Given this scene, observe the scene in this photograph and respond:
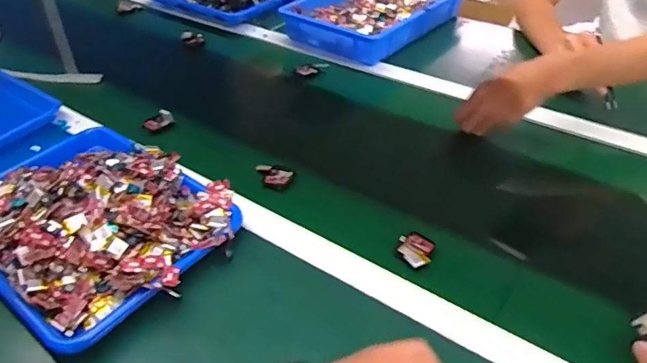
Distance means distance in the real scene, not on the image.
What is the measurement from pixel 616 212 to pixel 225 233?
2.988ft

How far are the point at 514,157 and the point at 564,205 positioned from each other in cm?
41.3

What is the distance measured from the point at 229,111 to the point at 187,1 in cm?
32.9

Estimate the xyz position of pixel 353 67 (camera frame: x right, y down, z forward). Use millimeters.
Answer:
(54, -209, 944)

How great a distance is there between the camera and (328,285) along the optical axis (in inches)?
22.98

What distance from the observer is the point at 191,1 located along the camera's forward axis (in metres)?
1.132

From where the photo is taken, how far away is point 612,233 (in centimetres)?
112.5

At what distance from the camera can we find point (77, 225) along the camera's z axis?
554mm

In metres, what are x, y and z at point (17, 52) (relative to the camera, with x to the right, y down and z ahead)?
(-0.809, -0.341, 1.344)

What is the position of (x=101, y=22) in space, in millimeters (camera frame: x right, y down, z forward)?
(-561, -401, 1286)

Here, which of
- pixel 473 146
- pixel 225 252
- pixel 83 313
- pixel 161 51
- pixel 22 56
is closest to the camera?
pixel 83 313

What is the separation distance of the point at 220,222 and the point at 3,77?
591 mm

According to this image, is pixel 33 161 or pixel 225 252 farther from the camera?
pixel 33 161

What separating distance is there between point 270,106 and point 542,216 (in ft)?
2.401

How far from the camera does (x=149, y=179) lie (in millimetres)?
612

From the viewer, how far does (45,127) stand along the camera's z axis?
81.8cm

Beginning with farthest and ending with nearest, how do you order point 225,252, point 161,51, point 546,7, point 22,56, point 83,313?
point 22,56
point 161,51
point 546,7
point 225,252
point 83,313

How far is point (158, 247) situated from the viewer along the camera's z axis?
22.26 inches

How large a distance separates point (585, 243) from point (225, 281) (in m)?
0.890

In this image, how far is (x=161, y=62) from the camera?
4.069ft

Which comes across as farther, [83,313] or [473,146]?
[473,146]

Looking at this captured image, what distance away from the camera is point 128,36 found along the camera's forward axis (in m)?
1.223

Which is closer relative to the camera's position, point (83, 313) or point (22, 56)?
point (83, 313)
